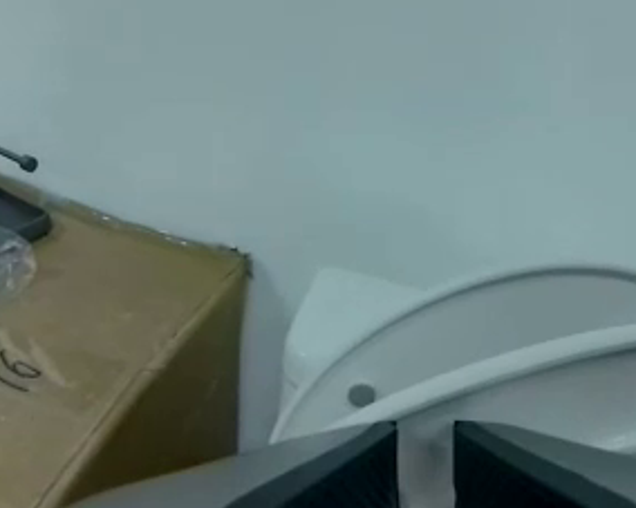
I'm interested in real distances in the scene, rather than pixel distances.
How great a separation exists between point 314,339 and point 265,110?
0.841 feet

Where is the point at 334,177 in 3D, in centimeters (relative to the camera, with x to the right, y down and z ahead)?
(1.6, -8.1, 35.9)

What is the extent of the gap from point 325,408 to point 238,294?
26.0 centimetres

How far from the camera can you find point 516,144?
298mm

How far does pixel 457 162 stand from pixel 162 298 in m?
0.319

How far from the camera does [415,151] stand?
328mm

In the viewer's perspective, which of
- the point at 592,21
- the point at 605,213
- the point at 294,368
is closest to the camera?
the point at 294,368

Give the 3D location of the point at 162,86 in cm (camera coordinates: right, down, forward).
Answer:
(-18.1, -18.3, 36.6)

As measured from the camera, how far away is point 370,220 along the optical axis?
366 mm

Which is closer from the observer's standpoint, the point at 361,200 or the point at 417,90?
the point at 417,90

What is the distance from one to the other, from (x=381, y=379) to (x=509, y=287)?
3.07 inches

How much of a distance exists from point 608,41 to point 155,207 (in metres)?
0.548

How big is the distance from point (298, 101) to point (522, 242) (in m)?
0.288

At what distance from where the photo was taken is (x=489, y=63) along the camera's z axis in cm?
27.9

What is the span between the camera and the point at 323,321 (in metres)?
0.211

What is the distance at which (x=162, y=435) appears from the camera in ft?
0.902

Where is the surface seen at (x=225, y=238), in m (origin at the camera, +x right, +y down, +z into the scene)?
(-0.110, -0.018, 0.415)

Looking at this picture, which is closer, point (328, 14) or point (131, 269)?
point (328, 14)

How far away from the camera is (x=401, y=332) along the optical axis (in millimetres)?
155

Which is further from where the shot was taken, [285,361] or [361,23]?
[361,23]

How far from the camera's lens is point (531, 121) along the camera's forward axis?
0.939 feet

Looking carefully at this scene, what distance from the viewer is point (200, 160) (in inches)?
15.21

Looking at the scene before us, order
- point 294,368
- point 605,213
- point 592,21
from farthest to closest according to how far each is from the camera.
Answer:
point 605,213
point 592,21
point 294,368
